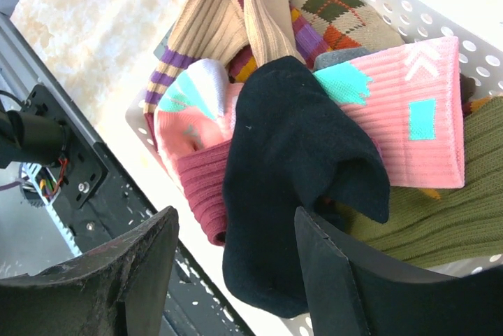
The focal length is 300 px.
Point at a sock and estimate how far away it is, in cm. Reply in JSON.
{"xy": [298, 141], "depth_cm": 18.1}
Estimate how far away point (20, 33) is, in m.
0.484
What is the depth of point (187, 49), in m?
0.247
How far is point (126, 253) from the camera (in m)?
0.087
